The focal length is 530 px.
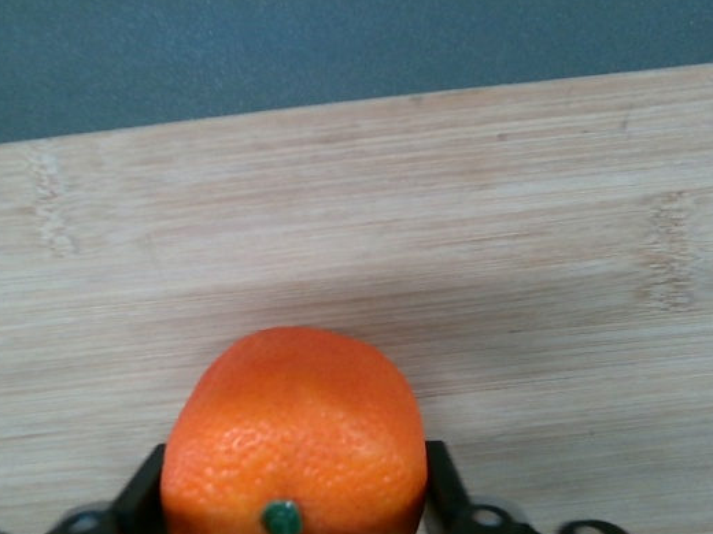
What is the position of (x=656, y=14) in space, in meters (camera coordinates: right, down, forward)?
(0.091, -0.077, 0.167)

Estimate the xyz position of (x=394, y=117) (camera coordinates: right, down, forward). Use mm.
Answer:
(11, -43, 155)

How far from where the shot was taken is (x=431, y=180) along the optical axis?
15.8 cm

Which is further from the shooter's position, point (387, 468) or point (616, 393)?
point (616, 393)

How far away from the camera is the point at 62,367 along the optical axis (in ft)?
0.534

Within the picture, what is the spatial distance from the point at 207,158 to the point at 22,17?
0.073 m

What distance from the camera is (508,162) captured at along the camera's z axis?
0.519 ft

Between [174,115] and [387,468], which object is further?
[174,115]

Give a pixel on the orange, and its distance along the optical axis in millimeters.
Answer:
[292,462], 113 millimeters

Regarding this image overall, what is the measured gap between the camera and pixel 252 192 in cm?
15.7

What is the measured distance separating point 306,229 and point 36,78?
96 millimetres

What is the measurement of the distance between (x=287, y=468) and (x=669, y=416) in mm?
131

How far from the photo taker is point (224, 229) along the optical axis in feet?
0.518

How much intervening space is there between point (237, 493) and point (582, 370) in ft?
0.373

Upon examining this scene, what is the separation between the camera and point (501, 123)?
157 millimetres

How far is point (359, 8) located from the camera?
0.163 m

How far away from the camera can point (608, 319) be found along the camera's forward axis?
167 mm
